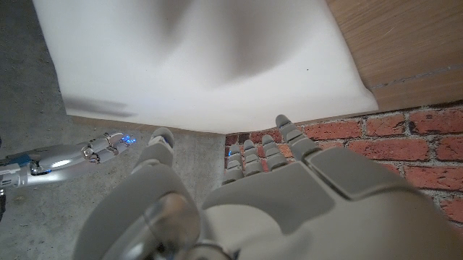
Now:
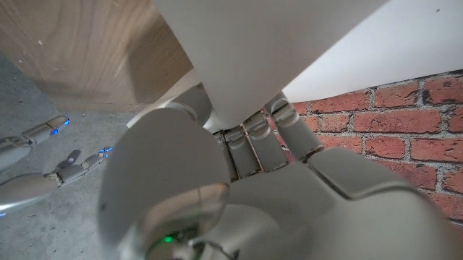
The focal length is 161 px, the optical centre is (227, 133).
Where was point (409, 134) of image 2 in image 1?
[402, 162]
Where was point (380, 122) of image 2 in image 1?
[373, 149]
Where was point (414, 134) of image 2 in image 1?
[406, 162]
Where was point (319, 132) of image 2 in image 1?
hidden
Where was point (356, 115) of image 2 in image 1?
[350, 142]
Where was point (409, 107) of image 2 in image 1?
[399, 136]
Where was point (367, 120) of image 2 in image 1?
[361, 147]
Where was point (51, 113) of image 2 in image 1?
[66, 124]
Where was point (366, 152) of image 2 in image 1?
hidden
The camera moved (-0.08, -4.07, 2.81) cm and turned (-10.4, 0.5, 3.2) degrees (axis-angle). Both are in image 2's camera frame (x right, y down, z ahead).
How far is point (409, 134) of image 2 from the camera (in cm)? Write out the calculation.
Match in image 1: (402, 162)
Lens distortion: small
With the camera's turn undone = (402, 162) rotated by (10.4, -0.5, -3.2) degrees = (398, 123)
Shift in x = 398 - 409 = -11 px
Pixels from centre = 398 - 227 = 171 px
Depth = (focal length * move right - pixels from centre * move ahead) / shift = (161 * (-0.08) - 171 * 2.81) / (-11) = (-12.88 - 480.51) / (-11) = -493.39 / (-11) = 44.9 cm
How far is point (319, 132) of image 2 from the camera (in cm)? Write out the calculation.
Match in image 1: hidden, so can't triangulate
Depth by eye ≈ 61.8 cm
